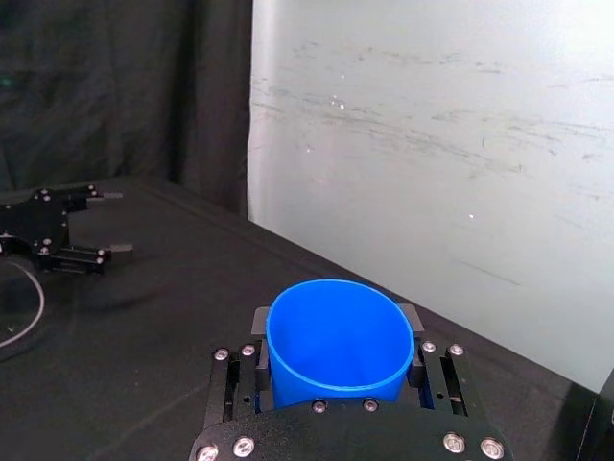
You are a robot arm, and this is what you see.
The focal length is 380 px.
Figure out whether point (224,390) or point (521,290) is nearer the camera.
Answer:
point (224,390)
Give me the direct distance from point (223,115) to point (572,232).
Answer:
70.9 cm
What is the depth value of point (223,115)?
Answer:
85.1 cm
From where this photo was taken, how far away is point (252,292)?
Answer:
46.5 cm
At what distance from the camera does point (49,99) appear?
Answer:
66.5 cm
How far is point (252,292) from point (190,174)?
Answer:
55.0 cm
What's the distance to point (190,174) from the camera position?
Answer:
91.7 cm
Please determine how far apart point (49,99) and point (521,290) are.
Answer:
88.4 cm
